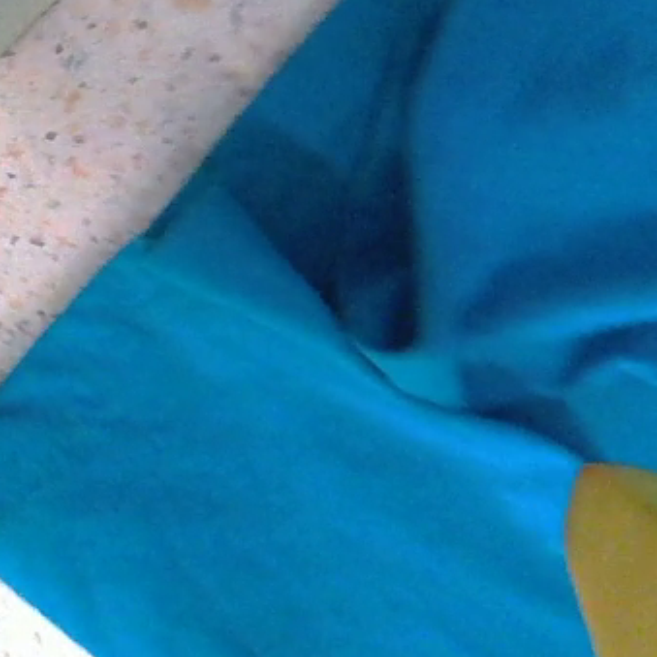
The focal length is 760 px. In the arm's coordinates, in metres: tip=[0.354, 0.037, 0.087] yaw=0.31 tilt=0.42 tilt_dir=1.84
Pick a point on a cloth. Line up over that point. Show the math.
Cloth: at (266, 522)
Spot straight below the gripper: (232, 364)
Offset right in the image ≈ 0.008 m
Offset up in the image ≈ -0.036 m
Image right, in the arm's axes = (cos(yaw), sin(yaw)) = (cos(0.31), sin(0.31)) = (0.952, 0.305)
Image up, in the arm's axes = (-sin(yaw), cos(yaw)) = (-0.305, 0.952)
Move = offset right × image right + offset up × image up = 0.008 × (0.952, 0.305) + (-0.036) × (-0.305, 0.952) = (0.019, -0.032) m
Target = tip + move = (0.354, 0.037) + (0.019, -0.032) = (0.373, 0.005) m
Length of the move = √(0.019² + (-0.032)²) = 0.037 m
Lined up to begin with (within 0.02 m)? 0.037 ≥ 0.02, so no
